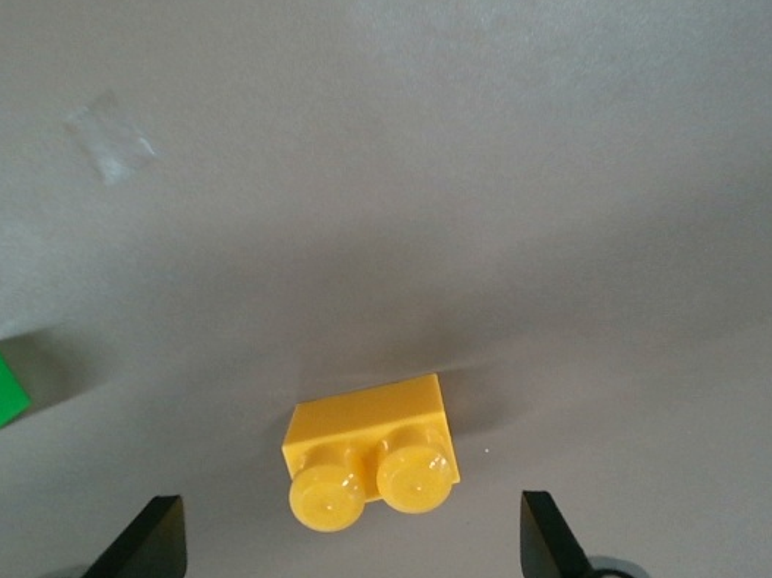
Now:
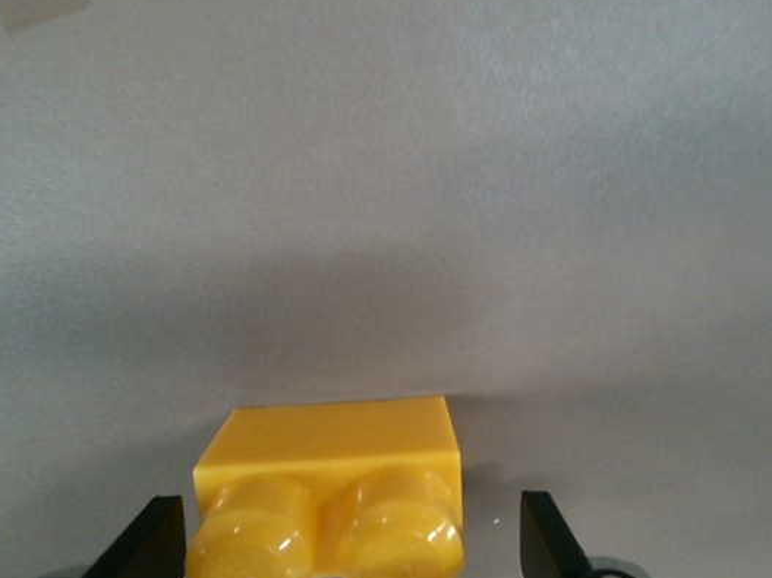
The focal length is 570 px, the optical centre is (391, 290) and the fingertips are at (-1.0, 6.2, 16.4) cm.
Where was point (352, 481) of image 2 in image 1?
[380, 439]
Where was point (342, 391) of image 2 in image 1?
[367, 380]
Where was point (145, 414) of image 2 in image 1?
[240, 417]
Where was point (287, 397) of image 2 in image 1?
[331, 390]
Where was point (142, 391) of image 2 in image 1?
[235, 402]
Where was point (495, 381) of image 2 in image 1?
[474, 354]
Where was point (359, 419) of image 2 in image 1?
[381, 398]
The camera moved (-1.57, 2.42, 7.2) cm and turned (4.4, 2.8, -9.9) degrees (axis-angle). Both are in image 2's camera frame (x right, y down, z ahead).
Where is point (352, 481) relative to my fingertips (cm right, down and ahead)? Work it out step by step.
Match in image 1: (380, 439)
Lens distortion: small
With the camera's turn undone = (380, 439) rotated by (-4.4, -2.8, 9.9) degrees = (322, 480)
Shift in x = 322 - 352 = -30 px
Pixels from centre = 322 - 391 = -69 px
Depth = (focal length * move right - pixels from centre * move ahead) / shift = (570 * (-1.57) - (-69) * 7.2) / (-30) = (-894.9 - (-496.8)) / (-30) = -398.1 / (-30) = 13.3 cm
Right of the camera = (x - centre x) * depth / focal length = (352 - 391) * 13.3 / 570 = -0.9 cm
Down from the camera = (y - centre y) * depth / focal length = (481 - 290) * 13.3 / 570 = 4.5 cm
Offset = (right, down, depth) - fingertips = (-0.9, 4.5, 13.3) - (-1.0, 6.2, 16.4) = (0.1, -1.7, -3.1) cm
Between the fingers? no
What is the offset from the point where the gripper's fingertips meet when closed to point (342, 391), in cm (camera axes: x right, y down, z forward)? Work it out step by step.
Match in image 1: (367, 380)
Lens distortion: small
With the camera's turn undone = (367, 380) rotated by (-4.4, -2.8, 9.9) degrees = (319, 418)
Shift in y = 418 - 391 = 27 px
Pixels from centre = 418 - 290 = 128 px
Depth = (focal length * move down - pixels from centre * move ahead) / shift = (570 * 2.42 - 128 * 7.2) / 27 = (1379.4 - 921.6) / 27 = 457.8 / 27 = 17.0 cm
Right of the camera = (x - centre x) * depth / focal length = (342 - 391) * 17.0 / 570 = -1.5 cm
Down from the camera = (y - centre y) * depth / focal length = (391 - 290) * 17.0 / 570 = 3.0 cm
Offset = (right, down, depth) - fingertips = (-1.5, 3.0, 17.0) - (-1.0, 6.2, 16.4) = (-0.5, -3.2, 0.6) cm
Between the fingers? no
